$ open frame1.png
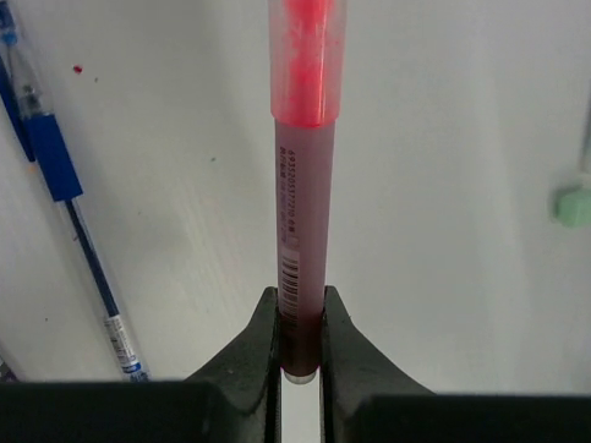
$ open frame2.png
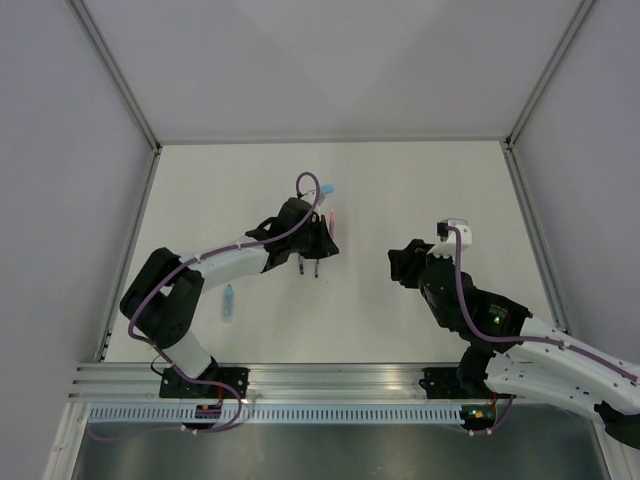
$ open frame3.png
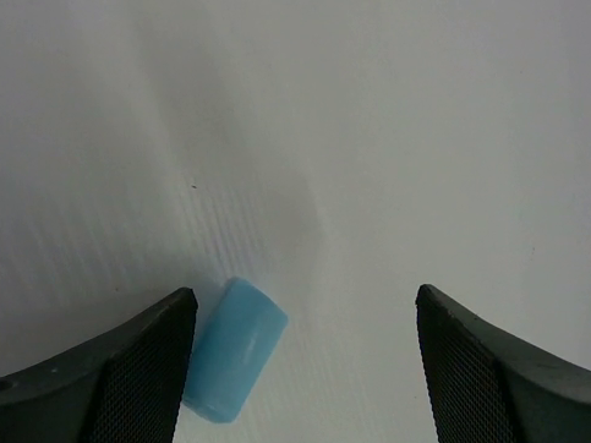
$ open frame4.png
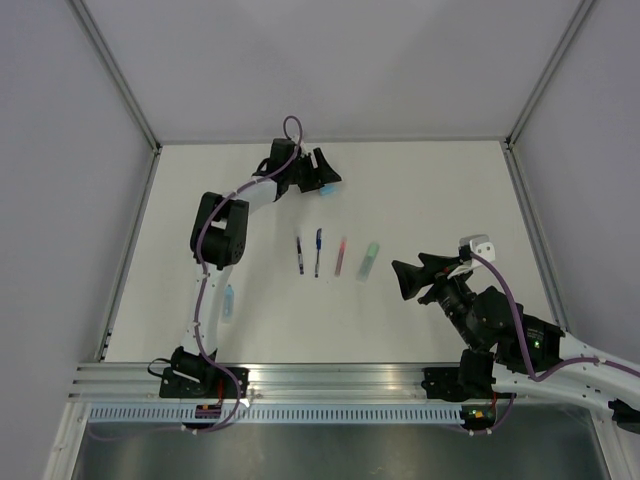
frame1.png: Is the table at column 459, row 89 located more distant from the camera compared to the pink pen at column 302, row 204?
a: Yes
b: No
a: Yes
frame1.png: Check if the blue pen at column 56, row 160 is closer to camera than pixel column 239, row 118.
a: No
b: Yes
b: Yes
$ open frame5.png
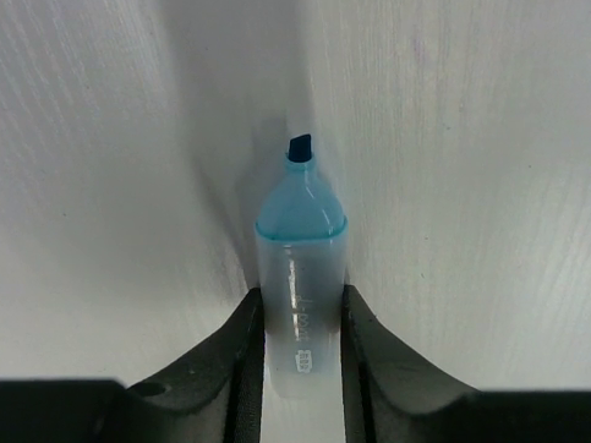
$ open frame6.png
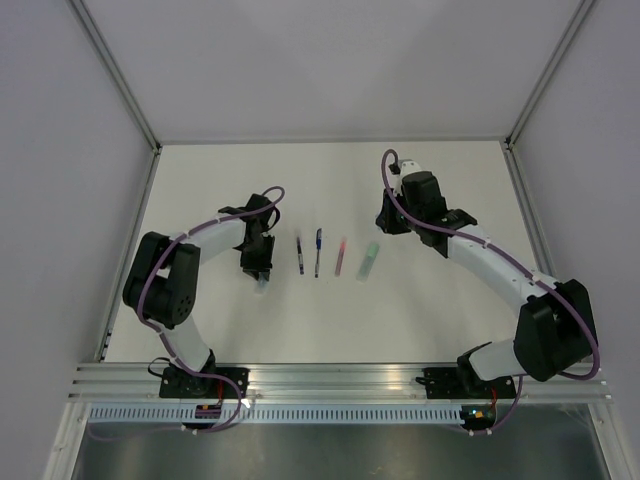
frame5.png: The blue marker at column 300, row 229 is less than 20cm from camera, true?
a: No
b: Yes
b: Yes
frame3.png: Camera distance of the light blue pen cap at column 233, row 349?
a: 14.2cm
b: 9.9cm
a: 14.2cm
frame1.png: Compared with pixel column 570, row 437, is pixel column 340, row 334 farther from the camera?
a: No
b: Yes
b: Yes
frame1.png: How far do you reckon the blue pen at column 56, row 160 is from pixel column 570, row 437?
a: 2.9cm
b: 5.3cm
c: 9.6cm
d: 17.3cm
d: 17.3cm
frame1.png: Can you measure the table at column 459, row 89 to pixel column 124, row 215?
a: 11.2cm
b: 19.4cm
b: 19.4cm
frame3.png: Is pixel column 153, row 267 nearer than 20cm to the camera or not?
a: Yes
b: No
a: Yes
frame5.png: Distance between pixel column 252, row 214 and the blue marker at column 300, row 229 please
1.8cm
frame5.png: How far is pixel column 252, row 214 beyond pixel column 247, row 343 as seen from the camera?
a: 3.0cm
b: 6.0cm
a: 3.0cm
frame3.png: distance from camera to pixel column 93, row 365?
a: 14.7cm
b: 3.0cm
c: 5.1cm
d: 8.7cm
d: 8.7cm
